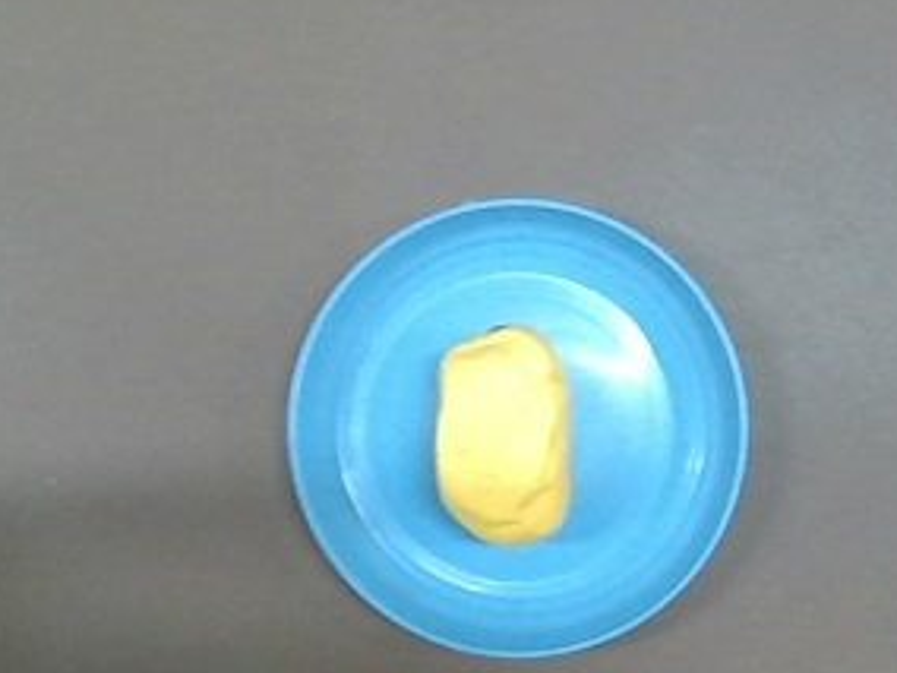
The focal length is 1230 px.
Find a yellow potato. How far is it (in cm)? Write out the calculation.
Location: (506, 393)
Edge pixels: (503, 327), (503, 541)
Apparent size = 541 - 327 = 214 px
Real size ≈ 8.9 cm
Depth = focal length * real size / apparent size = 1230 * 8.9 / 214 = 51.2 cm
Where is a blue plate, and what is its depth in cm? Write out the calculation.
Location: (658, 396)
Edge pixels: (288, 428), (746, 428)
Apparent size = 746 - 288 = 458 px
Real size ≈ 19.8 cm
Depth = focal length * real size / apparent size = 1230 * 19.8 / 458 = 53.2 cm
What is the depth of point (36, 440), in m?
0.56
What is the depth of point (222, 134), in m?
0.54
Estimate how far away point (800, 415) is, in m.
0.54
